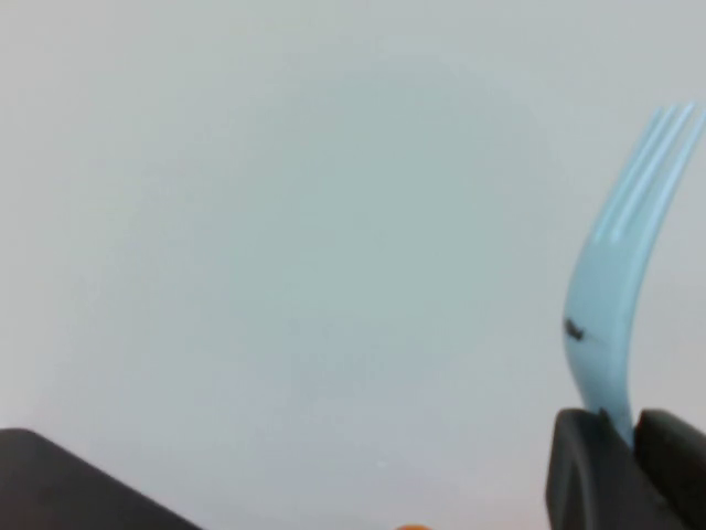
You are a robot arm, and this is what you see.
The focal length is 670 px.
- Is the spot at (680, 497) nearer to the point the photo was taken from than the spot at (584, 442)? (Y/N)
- Y
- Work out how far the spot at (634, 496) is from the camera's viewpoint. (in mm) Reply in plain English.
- Looks like 86 mm.
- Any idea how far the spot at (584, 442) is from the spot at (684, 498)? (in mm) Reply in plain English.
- Around 23 mm, point to point.
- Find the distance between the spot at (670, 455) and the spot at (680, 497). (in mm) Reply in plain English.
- Just about 11 mm.
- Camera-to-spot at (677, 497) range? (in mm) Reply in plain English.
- That's 86 mm.
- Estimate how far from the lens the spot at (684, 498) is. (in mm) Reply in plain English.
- The spot at (684, 498) sits about 86 mm away.
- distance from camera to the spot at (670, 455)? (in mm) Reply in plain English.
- Roughly 97 mm from the viewpoint.
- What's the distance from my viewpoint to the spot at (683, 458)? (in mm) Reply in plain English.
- I'd say 96 mm.
